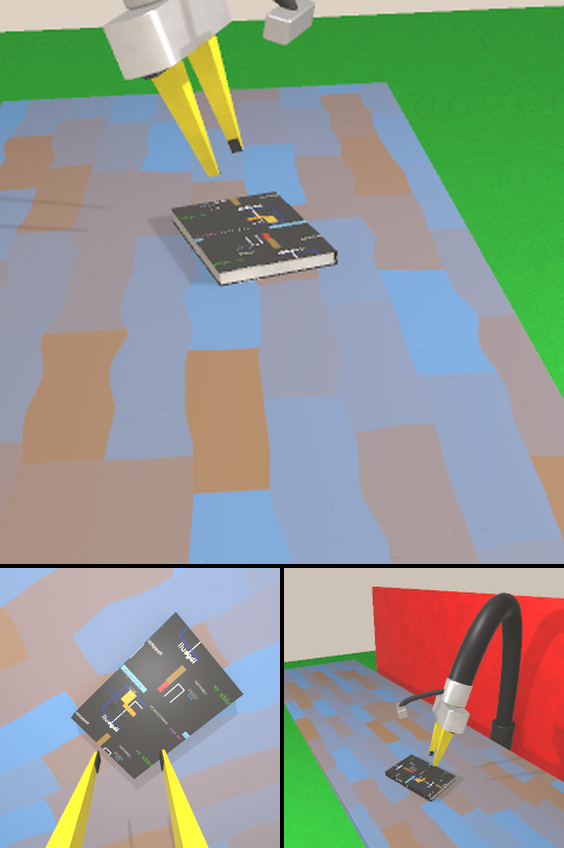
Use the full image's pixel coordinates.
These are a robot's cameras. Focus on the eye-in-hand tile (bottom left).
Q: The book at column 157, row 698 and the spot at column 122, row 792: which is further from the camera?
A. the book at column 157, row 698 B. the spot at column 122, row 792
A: B.
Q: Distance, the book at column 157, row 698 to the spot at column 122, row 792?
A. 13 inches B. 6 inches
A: B.
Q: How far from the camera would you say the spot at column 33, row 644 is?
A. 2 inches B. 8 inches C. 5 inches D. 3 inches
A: B.
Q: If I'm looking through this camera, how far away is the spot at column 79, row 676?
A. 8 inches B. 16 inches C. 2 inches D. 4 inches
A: A.
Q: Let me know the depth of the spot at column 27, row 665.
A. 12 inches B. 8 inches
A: B.
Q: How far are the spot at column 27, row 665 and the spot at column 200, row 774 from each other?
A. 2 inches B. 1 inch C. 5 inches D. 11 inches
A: D.
